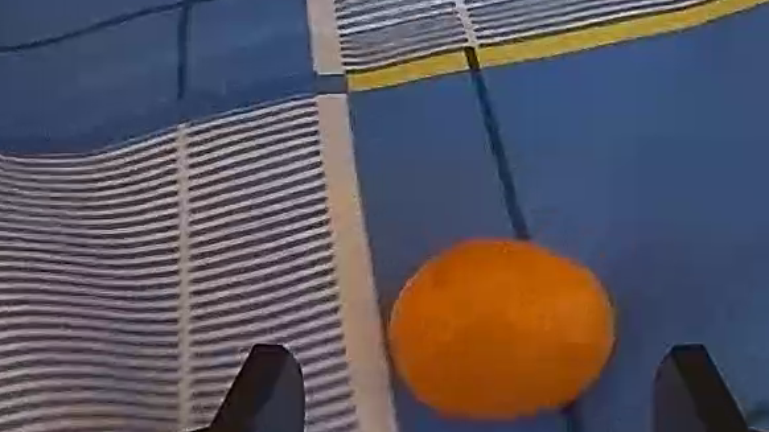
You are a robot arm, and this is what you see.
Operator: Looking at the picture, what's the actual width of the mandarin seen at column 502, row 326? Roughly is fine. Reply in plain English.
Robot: The physical width of the mandarin seen at column 502, row 326 comes out to 0.04 m.
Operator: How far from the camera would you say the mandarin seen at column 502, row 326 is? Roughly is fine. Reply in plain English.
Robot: From the lens, the mandarin seen at column 502, row 326 is about 0.13 m away.
